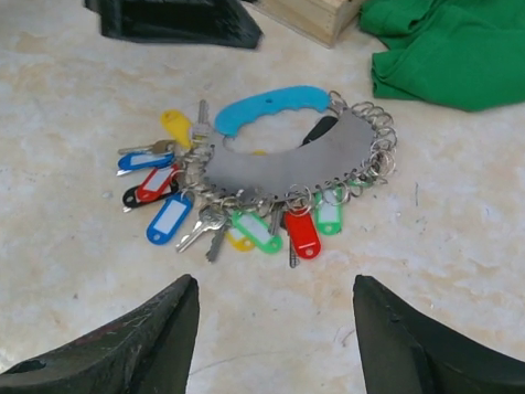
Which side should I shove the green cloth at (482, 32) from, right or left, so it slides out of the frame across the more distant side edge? right
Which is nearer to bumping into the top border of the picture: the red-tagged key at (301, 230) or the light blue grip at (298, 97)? the light blue grip
